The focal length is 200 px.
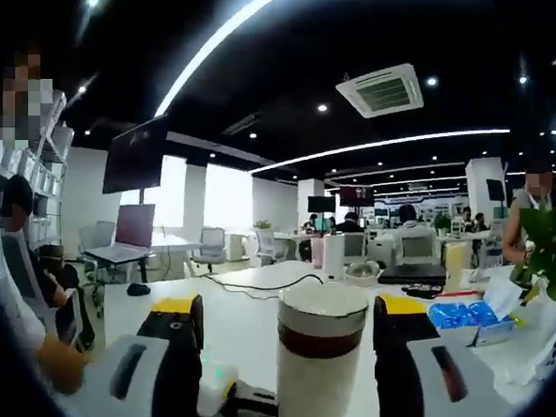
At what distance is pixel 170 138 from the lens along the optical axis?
3.665 metres

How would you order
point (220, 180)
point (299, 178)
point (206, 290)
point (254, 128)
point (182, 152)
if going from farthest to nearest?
point (299, 178) → point (220, 180) → point (182, 152) → point (254, 128) → point (206, 290)

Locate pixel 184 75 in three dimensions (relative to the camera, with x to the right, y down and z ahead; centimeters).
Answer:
(-108.6, -151.5, 170.8)

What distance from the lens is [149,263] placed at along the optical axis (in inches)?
96.90

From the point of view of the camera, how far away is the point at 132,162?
2.640ft

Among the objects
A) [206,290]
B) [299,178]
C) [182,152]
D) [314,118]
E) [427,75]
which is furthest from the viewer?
[299,178]

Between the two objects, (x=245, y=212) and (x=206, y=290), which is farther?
(x=245, y=212)

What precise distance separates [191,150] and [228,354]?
16.669ft

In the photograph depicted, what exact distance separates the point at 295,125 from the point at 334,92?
1255 millimetres

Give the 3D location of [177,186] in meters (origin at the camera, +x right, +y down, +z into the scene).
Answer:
(-2.428, -0.534, 4.362)

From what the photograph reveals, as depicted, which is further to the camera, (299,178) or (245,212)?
(299,178)

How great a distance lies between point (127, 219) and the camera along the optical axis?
870mm

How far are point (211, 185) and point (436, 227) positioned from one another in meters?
5.085

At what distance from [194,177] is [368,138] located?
429.6 cm

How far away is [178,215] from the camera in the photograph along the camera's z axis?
4298 millimetres

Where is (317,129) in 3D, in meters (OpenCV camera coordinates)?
(0.810, -1.633, 3.790)

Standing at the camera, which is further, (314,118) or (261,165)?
(261,165)

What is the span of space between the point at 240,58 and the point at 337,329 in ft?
9.021

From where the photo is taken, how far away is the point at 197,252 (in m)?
3.072

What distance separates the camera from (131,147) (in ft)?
2.689

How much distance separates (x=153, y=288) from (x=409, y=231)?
7.112 ft

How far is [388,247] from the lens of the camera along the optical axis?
90.32 inches

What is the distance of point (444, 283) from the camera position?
0.515m
